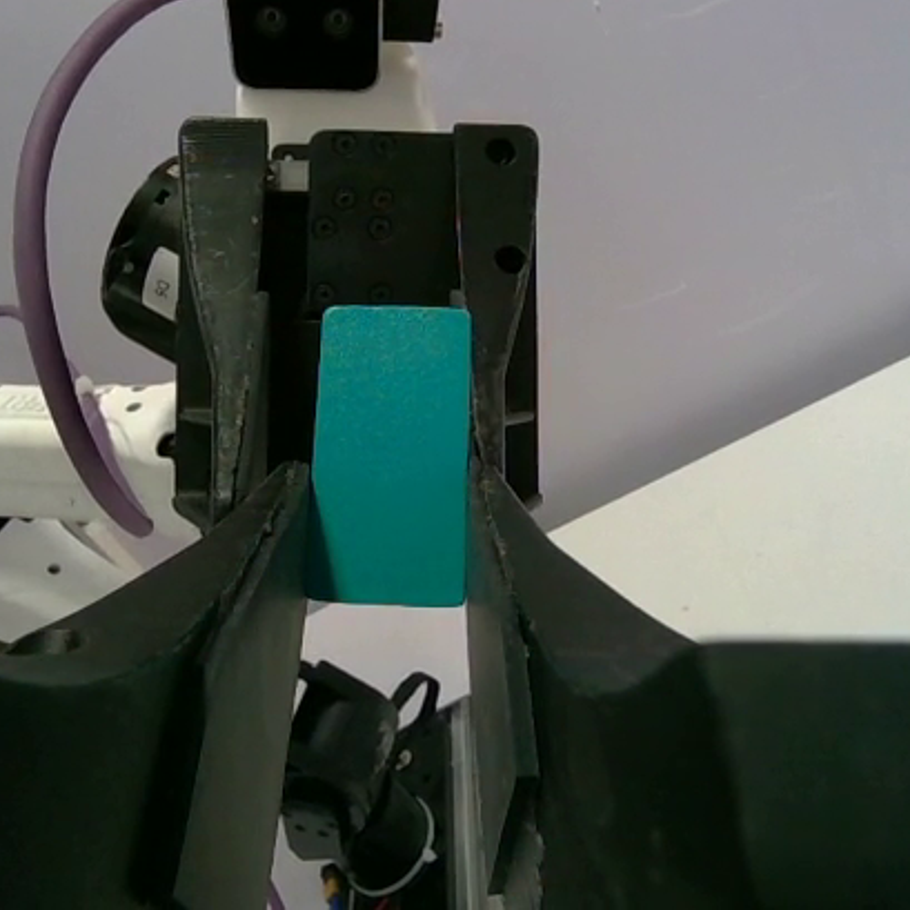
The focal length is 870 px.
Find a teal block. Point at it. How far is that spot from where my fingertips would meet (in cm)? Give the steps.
Where the fingertips would meet: at (391, 486), depth: about 14.9 cm
Teal block: at (394, 455), depth: about 14.3 cm
Ahead = object depth - fingertip depth = 14.3 - 14.9 = -0.6 cm
Right of the fingertips: about 0.1 cm
Down from the fingertips: about -0.6 cm
Straight-line distance = sqrt(ahead^2 + right^2 + down^2) = sqrt((-0.6)^2 + 0.1^2 + (-0.6)^2) = 0.9 cm
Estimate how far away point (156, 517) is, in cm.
36.7
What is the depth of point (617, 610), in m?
0.086
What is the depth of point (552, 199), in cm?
69.3
